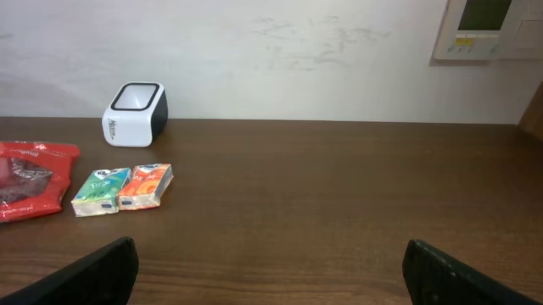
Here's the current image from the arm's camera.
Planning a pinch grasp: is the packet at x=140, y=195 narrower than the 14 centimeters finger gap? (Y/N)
Y

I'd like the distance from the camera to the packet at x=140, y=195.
350 millimeters

